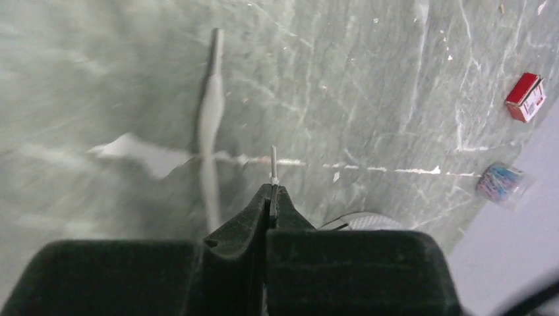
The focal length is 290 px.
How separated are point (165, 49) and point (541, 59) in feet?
1.36

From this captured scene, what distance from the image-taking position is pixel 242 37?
0.401 feet

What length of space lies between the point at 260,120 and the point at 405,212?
9.40 inches

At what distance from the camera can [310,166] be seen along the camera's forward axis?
18.8cm

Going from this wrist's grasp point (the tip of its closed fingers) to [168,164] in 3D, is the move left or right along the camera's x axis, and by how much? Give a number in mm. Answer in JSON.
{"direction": "left", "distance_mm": 48}

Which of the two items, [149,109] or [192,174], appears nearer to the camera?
[149,109]

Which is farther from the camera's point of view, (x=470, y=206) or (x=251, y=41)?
(x=470, y=206)

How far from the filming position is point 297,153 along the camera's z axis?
17.6 centimetres

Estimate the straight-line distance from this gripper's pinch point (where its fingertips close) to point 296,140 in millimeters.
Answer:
37

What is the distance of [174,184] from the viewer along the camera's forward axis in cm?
13.8

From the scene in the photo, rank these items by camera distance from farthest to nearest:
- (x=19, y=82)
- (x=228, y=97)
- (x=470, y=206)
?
(x=470, y=206), (x=228, y=97), (x=19, y=82)

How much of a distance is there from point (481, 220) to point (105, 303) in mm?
627

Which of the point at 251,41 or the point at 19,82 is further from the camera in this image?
the point at 251,41

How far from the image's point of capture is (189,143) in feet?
0.43

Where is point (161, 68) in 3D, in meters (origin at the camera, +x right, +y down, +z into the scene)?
(-0.048, -0.034, 0.110)

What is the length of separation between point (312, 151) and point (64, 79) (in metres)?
0.13

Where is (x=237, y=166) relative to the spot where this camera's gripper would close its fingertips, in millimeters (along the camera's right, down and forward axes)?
(-20, -13, 5)

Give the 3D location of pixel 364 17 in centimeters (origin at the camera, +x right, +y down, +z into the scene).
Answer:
(4.3, -7.5, 15.4)

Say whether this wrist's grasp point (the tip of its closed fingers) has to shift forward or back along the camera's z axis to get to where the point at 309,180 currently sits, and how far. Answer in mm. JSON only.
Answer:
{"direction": "forward", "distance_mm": 46}

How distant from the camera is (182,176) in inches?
5.45

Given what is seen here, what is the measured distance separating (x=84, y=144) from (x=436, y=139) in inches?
10.99

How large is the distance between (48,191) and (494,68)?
0.35 metres

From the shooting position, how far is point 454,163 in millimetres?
331

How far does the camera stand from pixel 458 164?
342 millimetres

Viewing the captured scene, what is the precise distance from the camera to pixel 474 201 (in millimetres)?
466

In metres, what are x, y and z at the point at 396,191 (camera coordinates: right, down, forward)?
(0.110, 0.035, 0.281)

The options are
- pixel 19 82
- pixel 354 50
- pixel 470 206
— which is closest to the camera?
pixel 19 82
